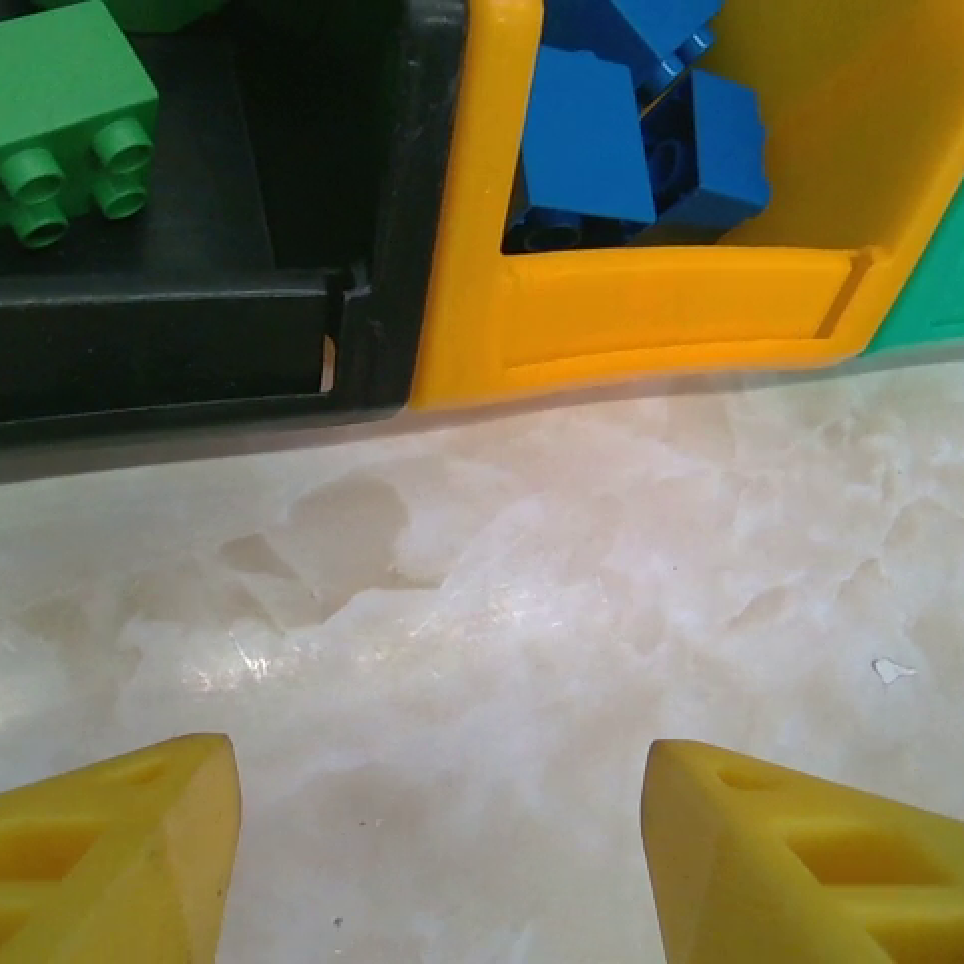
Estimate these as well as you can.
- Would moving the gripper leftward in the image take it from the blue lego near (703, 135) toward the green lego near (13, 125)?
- Yes
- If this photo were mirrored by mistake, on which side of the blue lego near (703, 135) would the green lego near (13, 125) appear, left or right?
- Right
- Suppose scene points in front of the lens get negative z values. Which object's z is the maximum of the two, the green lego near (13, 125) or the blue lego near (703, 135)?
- The green lego
